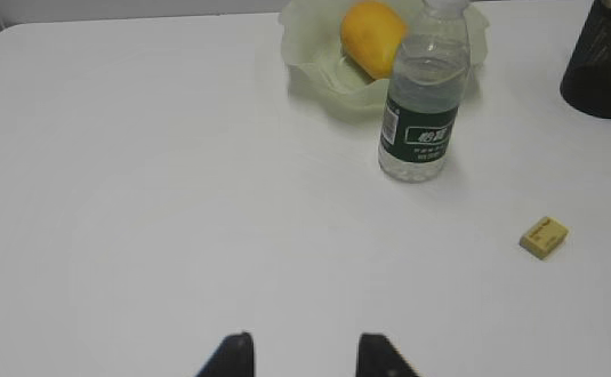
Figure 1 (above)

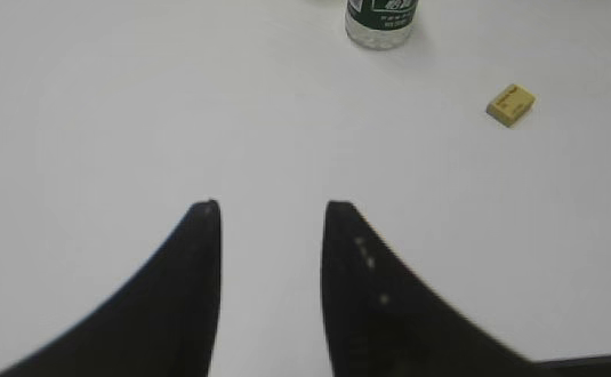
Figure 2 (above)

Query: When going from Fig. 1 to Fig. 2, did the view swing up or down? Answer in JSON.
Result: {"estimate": "down"}
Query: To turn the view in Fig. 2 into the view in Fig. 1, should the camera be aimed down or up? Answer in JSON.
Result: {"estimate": "up"}
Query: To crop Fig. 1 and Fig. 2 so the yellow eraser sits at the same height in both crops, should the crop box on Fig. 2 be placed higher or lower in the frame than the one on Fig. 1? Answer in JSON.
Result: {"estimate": "higher"}
